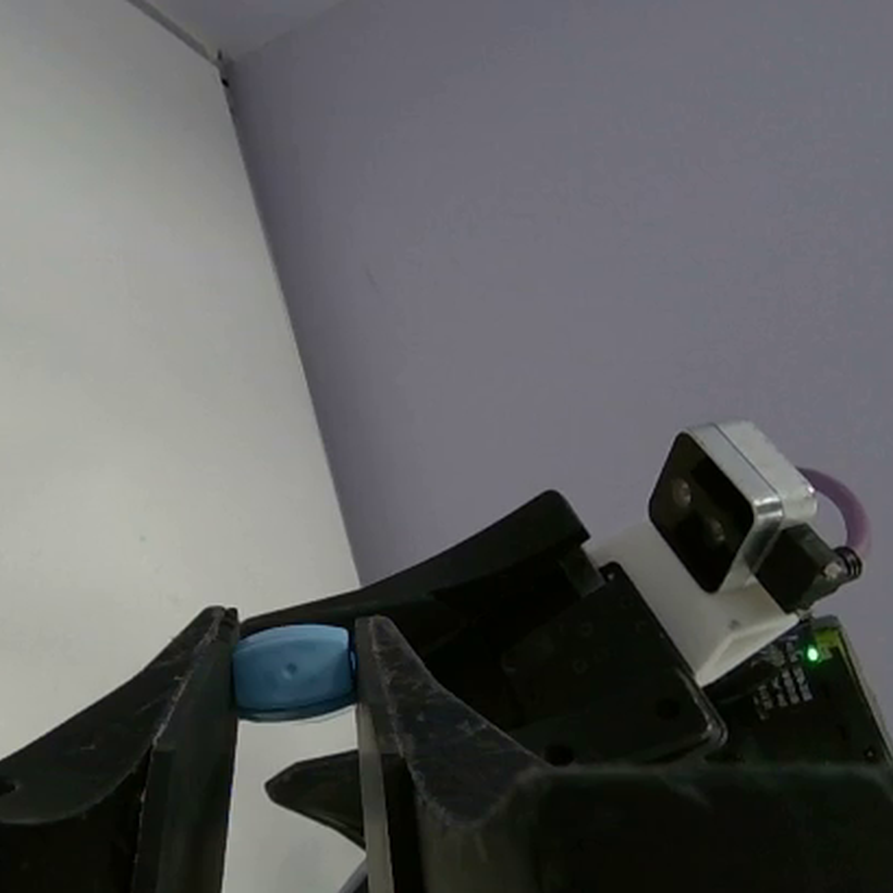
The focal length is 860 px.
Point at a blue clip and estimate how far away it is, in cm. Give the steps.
Location: (292, 674)
Edge pixels: (294, 626), (294, 719)
Apparent size = 719 − 626 = 93 px
Actual size ≈ 1.5 cm
Distance from the camera = focal length × actual size / apparent size = 860 × 1.5 / 93 = 13.9 cm
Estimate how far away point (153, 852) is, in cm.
7.8
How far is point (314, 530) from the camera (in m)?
0.727
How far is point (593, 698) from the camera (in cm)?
24.2
